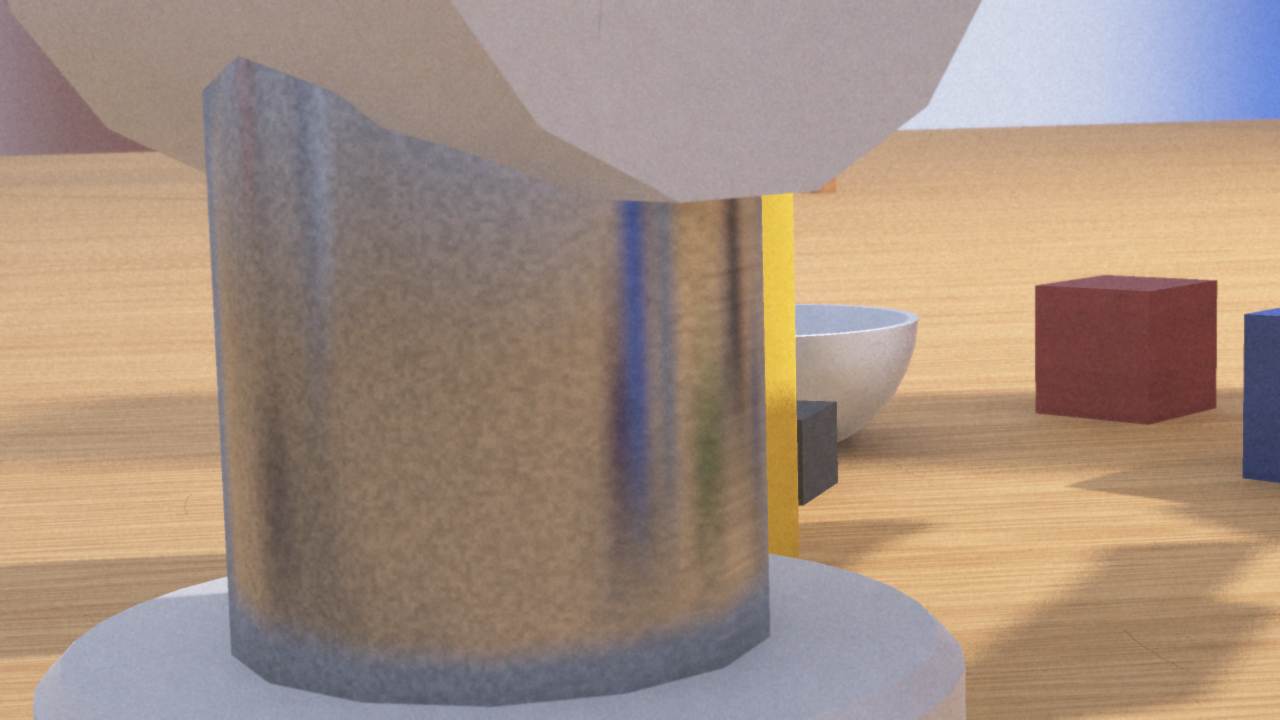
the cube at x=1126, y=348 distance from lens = 71.4 cm.
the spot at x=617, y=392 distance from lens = 28.3 cm.
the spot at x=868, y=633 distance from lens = 31.6 cm.
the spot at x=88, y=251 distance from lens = 166.9 cm.
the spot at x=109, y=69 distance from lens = 31.9 cm.
